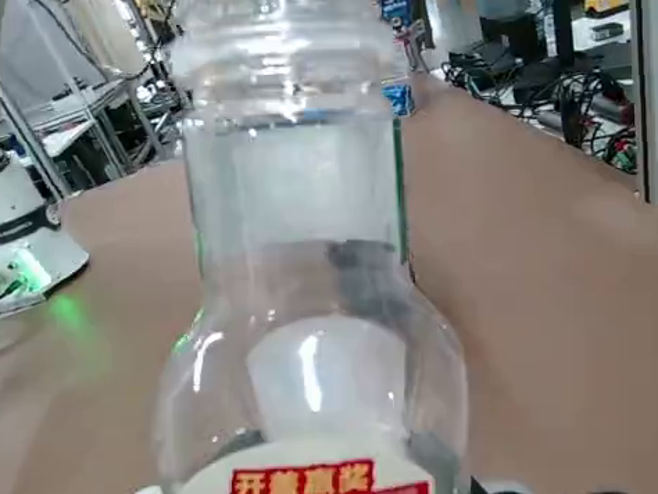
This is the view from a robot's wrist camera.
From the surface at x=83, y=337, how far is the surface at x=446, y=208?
60.5 cm.
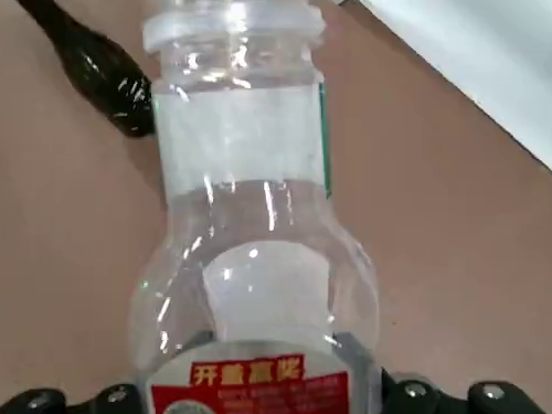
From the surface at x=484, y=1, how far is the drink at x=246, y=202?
72.5 cm.
